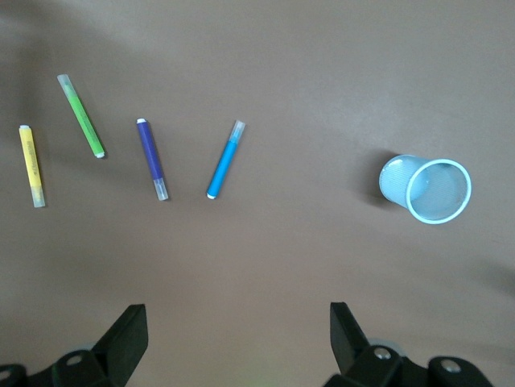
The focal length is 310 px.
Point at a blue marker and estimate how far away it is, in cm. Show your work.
Pixel: (229, 151)
Edges: (210, 198), (241, 121)
Span in pixels = √((241 − 210)² + (198 − 121)²) = 83 px
Actual span ≈ 13.2 cm
Depth = focal length × actual span / span in pixels = 310 × 13.2 / 83 = 49.3 cm
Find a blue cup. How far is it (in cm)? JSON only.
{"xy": [433, 189], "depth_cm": 48.6}
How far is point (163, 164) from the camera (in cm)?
50.5
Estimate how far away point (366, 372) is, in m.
0.09
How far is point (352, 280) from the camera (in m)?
0.55
